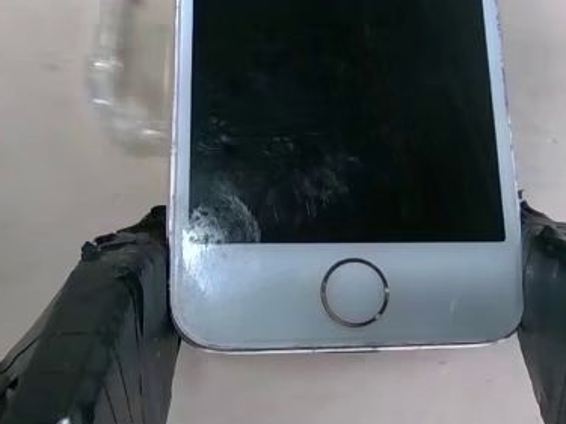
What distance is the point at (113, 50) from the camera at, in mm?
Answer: ~111 millimeters
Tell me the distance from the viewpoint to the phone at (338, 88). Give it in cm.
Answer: ~9.4 centimeters
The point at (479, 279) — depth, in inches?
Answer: ~3.5 inches
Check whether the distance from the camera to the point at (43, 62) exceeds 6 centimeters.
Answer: Yes
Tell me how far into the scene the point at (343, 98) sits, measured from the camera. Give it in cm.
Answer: ~9.3 centimeters
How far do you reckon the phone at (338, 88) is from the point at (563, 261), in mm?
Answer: ~41 millimeters
